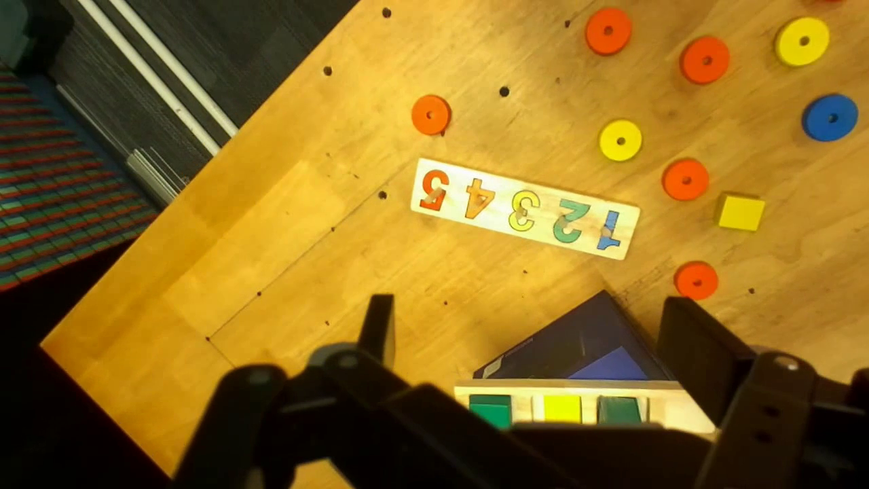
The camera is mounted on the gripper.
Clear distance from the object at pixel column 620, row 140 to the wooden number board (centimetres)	3.7
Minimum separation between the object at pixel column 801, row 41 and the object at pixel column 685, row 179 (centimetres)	9.9
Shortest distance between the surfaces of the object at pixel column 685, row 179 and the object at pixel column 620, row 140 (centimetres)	3.3
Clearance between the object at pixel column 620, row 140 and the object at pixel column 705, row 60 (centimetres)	5.5
